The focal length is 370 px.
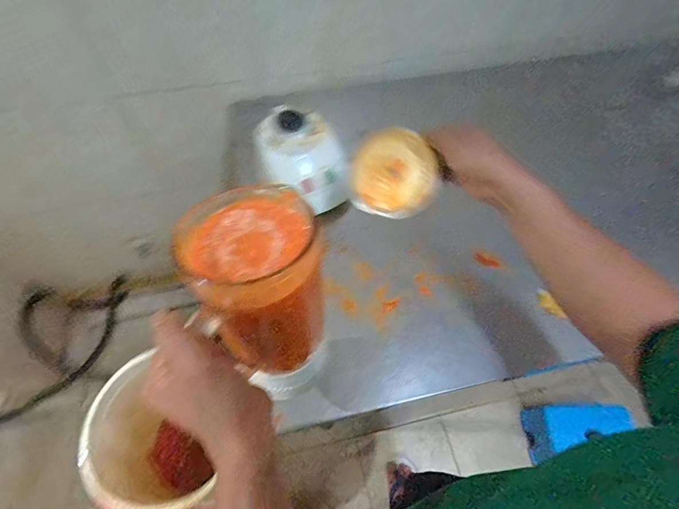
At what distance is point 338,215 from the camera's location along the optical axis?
667 millimetres

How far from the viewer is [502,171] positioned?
411 mm

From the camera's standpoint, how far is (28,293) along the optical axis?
123.4 cm

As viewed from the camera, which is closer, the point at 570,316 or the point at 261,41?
the point at 570,316

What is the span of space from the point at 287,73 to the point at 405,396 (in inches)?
29.43

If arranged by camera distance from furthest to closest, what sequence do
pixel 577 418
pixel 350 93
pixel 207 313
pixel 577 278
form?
1. pixel 577 418
2. pixel 350 93
3. pixel 577 278
4. pixel 207 313

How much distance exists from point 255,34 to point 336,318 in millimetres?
655

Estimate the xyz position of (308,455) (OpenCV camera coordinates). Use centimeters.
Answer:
(-10.3, 67.7, 125.5)

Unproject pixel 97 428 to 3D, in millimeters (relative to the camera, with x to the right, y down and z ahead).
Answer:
(-566, 406, 871)

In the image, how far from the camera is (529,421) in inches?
48.89

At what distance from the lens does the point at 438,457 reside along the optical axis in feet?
4.229

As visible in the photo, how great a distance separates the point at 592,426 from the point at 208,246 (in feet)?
4.453

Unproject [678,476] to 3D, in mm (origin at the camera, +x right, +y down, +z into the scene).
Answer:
(325, 213, 357)

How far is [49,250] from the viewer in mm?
1195

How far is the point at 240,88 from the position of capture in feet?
3.009

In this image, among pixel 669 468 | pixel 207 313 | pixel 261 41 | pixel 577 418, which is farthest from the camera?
pixel 577 418

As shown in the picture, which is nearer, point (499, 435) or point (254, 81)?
point (254, 81)

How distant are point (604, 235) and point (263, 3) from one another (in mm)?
762

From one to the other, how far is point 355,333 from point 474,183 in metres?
0.291

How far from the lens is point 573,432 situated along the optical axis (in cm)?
118.0

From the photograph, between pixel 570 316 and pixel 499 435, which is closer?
pixel 570 316

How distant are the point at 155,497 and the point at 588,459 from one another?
2.902 feet

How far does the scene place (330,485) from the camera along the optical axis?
1.236 m
